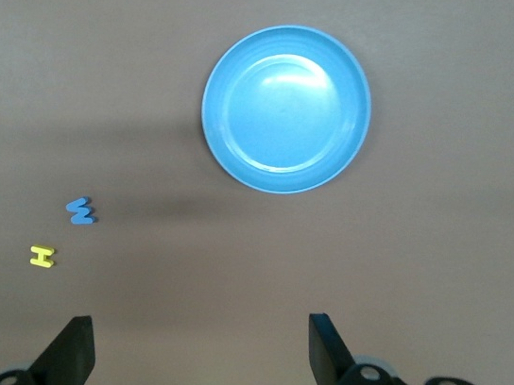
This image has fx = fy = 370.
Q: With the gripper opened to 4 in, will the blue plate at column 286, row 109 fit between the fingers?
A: Nope
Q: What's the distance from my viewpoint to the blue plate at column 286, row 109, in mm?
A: Roughly 450 mm
